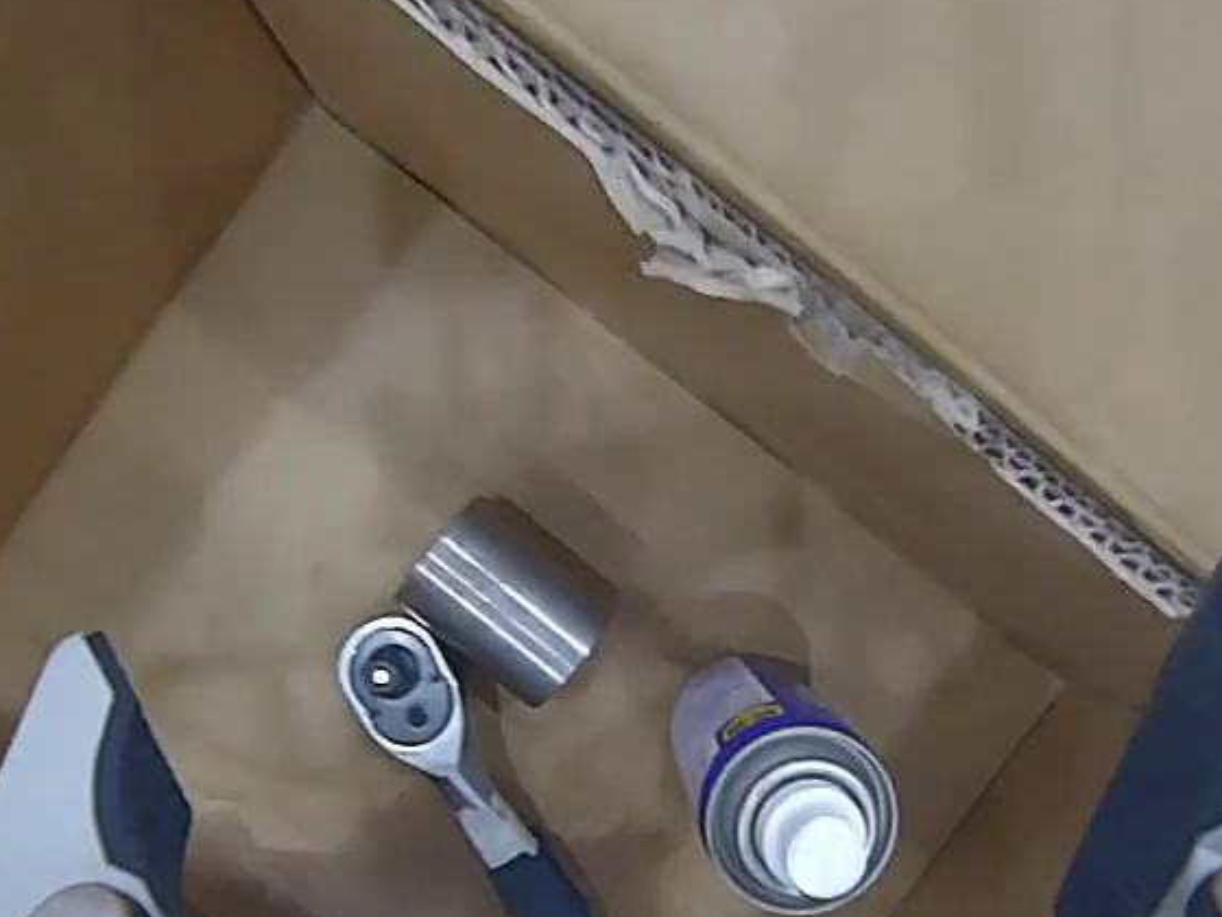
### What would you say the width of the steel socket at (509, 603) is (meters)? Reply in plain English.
The true width of the steel socket at (509, 603) is 0.05 m.

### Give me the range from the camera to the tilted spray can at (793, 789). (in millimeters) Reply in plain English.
In this image, the depth of the tilted spray can at (793, 789) is roughly 221 mm.

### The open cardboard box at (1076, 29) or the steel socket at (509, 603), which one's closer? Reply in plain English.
Of the steel socket at (509, 603) and the open cardboard box at (1076, 29), nearest the camera position is the open cardboard box.

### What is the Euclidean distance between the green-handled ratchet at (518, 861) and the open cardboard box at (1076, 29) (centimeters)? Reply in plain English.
The 3D distance between the green-handled ratchet at (518, 861) and the open cardboard box at (1076, 29) comes to 25 cm.

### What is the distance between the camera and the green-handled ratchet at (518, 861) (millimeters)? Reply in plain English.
Along the camera's viewing axis, the green-handled ratchet at (518, 861) is 305 mm out.

